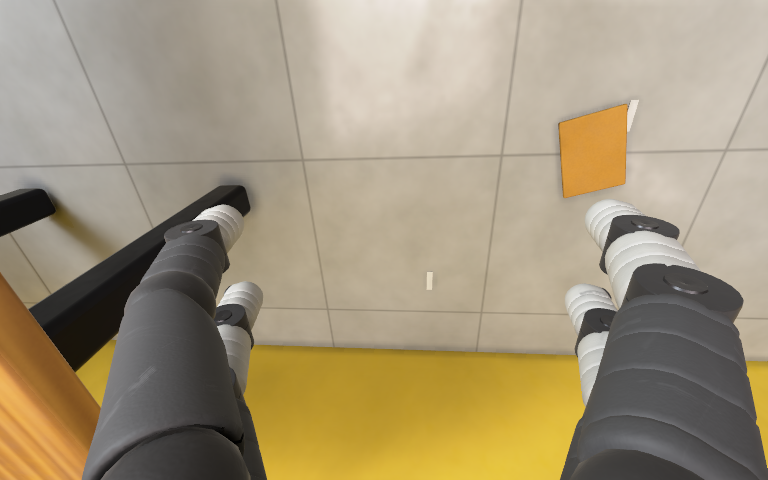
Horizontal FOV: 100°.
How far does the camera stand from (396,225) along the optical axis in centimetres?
109.3

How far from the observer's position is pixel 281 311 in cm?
132.7

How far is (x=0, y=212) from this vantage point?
1007 mm

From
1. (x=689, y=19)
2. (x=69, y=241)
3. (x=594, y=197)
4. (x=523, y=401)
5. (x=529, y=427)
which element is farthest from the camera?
(x=69, y=241)

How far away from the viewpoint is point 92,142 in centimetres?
104.1

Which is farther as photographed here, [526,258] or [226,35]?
[526,258]

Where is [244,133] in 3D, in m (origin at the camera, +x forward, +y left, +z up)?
(0.986, 0.422, 0.322)

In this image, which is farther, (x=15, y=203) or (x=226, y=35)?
(x=15, y=203)

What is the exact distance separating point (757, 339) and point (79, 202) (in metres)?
2.502

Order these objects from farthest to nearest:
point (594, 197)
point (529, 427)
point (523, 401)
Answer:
point (523, 401)
point (529, 427)
point (594, 197)

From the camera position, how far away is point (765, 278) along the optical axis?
1.074m

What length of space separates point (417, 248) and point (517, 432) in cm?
67.5

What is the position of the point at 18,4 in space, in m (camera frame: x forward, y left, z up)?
(0.869, 0.975, 0.628)

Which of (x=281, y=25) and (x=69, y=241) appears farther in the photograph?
(x=69, y=241)

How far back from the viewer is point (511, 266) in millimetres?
1133

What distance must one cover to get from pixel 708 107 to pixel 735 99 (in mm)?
59

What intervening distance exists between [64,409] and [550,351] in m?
1.419

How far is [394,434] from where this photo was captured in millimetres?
1063

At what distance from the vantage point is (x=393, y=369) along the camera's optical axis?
4.222 ft

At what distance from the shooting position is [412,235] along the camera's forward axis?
1.106 metres

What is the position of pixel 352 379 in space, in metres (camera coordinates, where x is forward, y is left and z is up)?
(1.255, 0.121, -0.538)

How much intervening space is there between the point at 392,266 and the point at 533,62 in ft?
2.418

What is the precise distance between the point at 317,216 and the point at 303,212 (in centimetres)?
4.9
